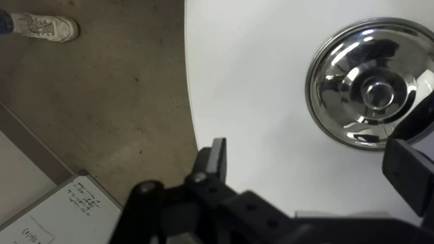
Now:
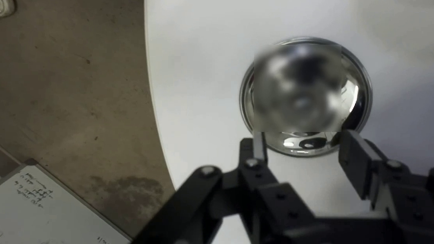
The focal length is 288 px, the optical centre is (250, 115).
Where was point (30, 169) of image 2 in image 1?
[82, 179]
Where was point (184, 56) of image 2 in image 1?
[219, 54]
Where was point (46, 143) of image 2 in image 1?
[96, 156]
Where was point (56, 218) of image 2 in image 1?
[101, 227]
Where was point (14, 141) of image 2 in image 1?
[70, 152]
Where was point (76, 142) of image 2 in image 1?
[123, 155]
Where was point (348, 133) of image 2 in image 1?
moved
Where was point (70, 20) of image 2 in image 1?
[123, 43]
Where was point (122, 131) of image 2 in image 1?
[165, 145]
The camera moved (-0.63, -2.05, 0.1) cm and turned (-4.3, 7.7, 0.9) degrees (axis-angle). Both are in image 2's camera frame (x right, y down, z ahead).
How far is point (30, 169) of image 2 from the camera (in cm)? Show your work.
Match in image 1: (82, 179)
Lens distortion: small
With the camera's turn undone = (82, 179) rotated by (4.3, -7.7, -0.9) degrees = (29, 165)
Shift in y = 165 - 169 = -4 px, too small to triangulate
Depth ~ 132.4 cm
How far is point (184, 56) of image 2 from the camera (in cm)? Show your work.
Match in image 1: (219, 54)
Lens distortion: small
With the camera's turn undone = (219, 54) rotated by (4.3, -7.7, -0.9) degrees = (177, 30)
Shift in y = 30 - 56 = -26 px
Pixels from centre = 30 - 115 = -85 px
Depth = (focal length * move down - pixels from centre * move ahead) / shift = (288 * (-2.05) - (-85) * 0.1) / (-26) = (-590.4 - (-8.5)) / (-26) = -581.9 / (-26) = 22.4 cm
